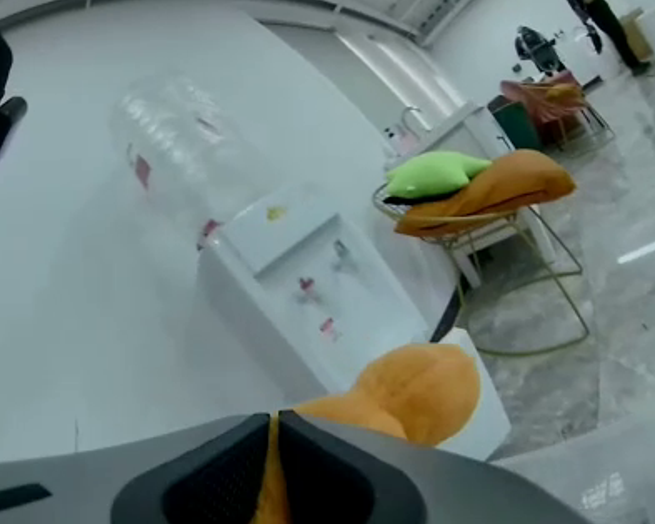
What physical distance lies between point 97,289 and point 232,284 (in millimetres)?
397

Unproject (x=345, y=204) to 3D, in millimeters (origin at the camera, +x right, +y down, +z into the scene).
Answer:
(78, -237, 1053)

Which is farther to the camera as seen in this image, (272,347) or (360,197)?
(360,197)

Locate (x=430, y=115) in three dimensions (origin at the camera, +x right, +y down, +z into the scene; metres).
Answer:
(1.198, -1.636, 2.672)

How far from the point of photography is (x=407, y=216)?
2.815 ft

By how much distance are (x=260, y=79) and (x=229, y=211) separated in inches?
40.51

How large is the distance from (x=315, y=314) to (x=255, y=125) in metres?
0.862

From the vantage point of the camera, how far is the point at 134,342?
46.9cm

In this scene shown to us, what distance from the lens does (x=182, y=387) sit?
0.494m

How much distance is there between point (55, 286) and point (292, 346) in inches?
23.98

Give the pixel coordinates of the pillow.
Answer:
(417,387)

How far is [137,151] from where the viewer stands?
1.530 ft

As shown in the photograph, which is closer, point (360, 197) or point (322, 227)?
point (322, 227)

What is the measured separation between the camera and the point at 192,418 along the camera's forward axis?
0.479m

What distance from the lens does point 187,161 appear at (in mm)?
473

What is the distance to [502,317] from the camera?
3.329 feet

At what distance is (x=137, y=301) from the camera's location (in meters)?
0.507

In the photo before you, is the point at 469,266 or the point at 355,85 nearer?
the point at 469,266
